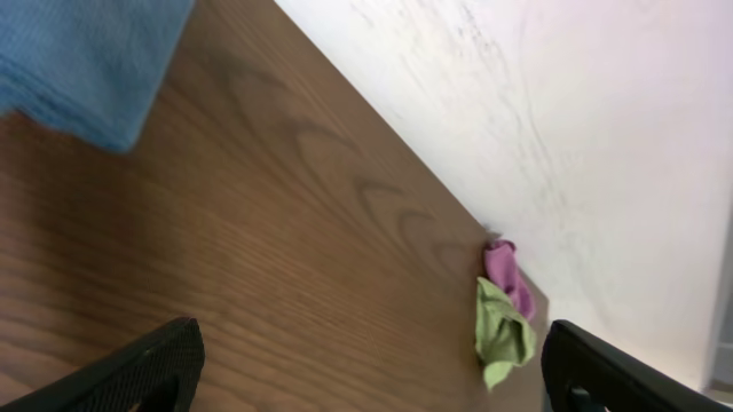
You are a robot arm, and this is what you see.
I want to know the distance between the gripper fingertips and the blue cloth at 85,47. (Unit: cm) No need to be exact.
Something like 17 cm.
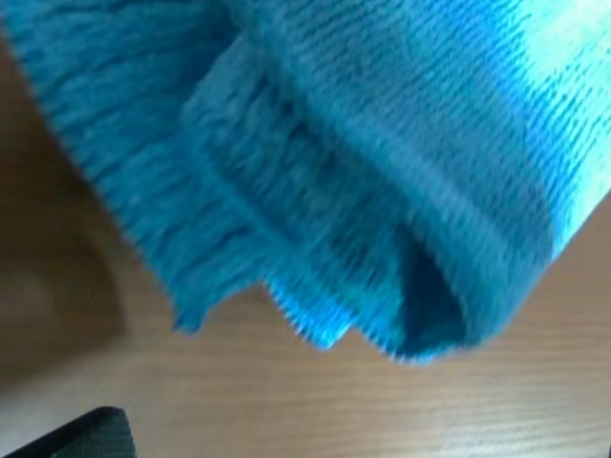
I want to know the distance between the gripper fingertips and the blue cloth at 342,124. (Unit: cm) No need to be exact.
Something like 6 cm.
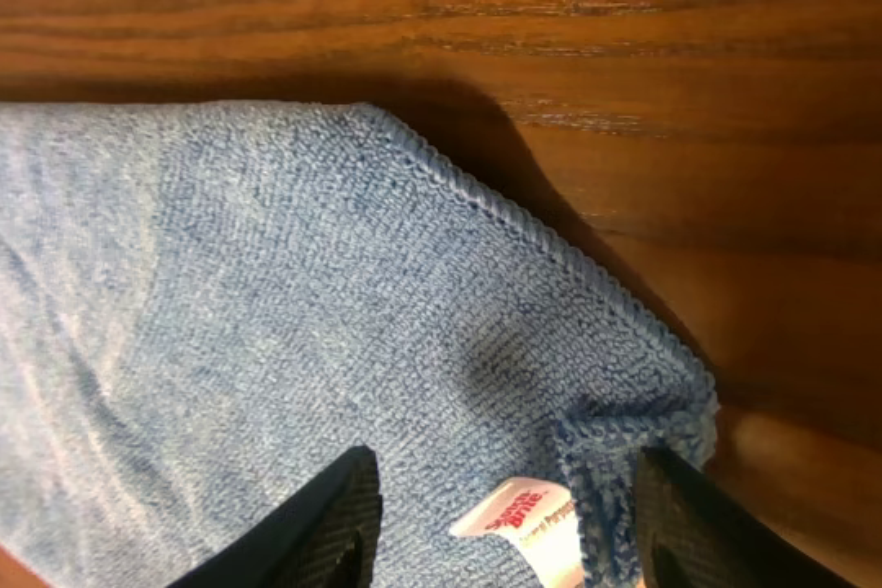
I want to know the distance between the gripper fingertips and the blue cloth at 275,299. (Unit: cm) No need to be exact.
Something like 7 cm.
